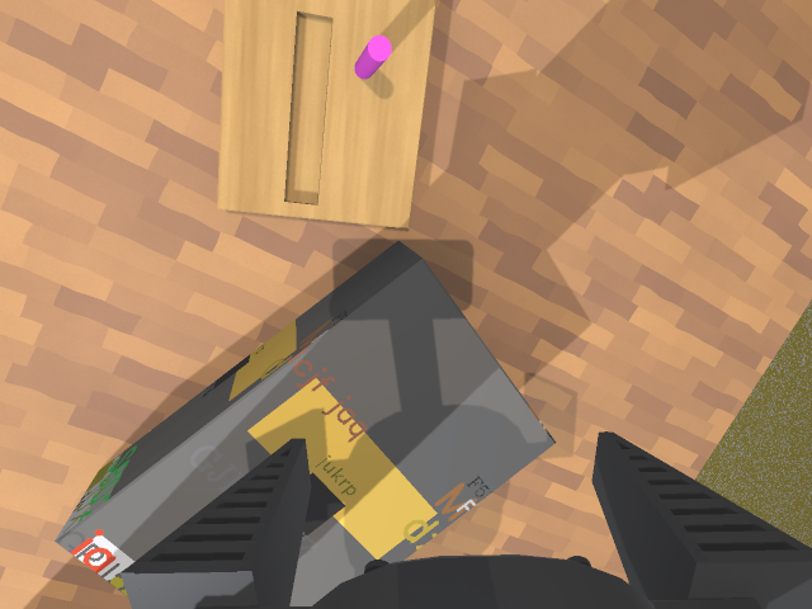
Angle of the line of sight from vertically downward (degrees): 19
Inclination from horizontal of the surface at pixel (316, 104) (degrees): 0
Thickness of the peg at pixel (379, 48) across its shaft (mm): 7
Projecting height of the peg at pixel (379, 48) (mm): 36
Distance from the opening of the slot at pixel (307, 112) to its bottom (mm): 5
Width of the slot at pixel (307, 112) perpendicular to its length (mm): 12
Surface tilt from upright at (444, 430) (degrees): 90
